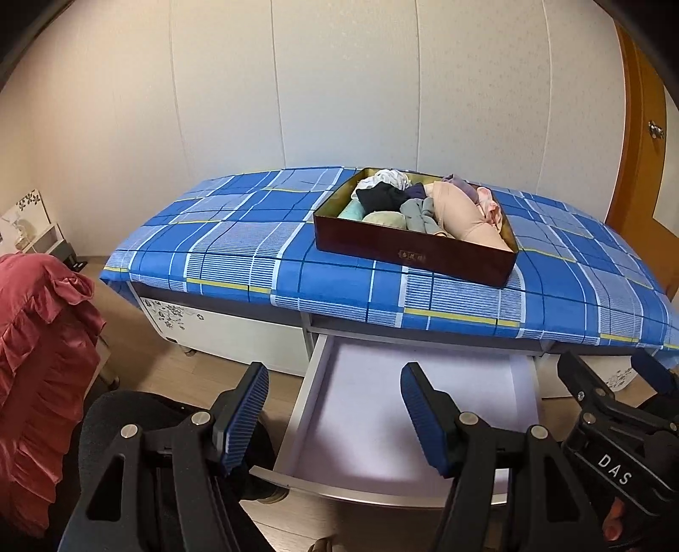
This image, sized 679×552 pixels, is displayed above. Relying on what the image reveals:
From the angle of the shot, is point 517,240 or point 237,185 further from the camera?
point 237,185

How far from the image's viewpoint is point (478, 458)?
53 mm

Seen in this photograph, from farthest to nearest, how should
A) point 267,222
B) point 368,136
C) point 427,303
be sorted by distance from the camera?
point 368,136, point 267,222, point 427,303

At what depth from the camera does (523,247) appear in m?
0.373

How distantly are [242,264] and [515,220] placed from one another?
544 millimetres

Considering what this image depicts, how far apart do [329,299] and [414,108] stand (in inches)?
22.73

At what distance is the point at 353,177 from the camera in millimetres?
467

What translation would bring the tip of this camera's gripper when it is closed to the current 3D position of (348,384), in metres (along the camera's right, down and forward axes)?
(0.026, 0.142, 0.373)

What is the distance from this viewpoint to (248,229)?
439 mm

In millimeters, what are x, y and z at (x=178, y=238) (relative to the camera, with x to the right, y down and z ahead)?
(-307, -111, 441)

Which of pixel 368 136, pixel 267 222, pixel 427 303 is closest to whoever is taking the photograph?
pixel 427 303

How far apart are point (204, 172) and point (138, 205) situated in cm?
47.6

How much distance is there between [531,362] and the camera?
423 millimetres

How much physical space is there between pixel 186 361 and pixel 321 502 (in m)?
0.596

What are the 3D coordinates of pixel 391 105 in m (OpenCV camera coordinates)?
(0.149, -0.503, 0.552)

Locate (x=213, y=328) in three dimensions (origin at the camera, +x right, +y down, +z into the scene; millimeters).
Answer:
(-279, 75, 552)

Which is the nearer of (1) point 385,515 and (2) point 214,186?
(1) point 385,515

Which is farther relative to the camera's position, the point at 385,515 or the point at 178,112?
the point at 178,112

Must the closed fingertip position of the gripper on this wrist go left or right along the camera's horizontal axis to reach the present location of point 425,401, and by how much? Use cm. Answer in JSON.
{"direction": "right", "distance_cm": 3.2}

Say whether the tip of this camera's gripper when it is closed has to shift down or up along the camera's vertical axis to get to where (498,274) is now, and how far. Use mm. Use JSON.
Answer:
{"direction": "up", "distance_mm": 62}

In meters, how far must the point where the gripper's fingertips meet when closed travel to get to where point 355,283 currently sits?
0.219

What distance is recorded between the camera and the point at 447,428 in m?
0.068

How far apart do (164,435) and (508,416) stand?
573mm

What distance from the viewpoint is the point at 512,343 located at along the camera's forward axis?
43.1 centimetres

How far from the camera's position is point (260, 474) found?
29.1 centimetres

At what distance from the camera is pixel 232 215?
0.497 m

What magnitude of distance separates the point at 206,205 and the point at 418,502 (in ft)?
2.367
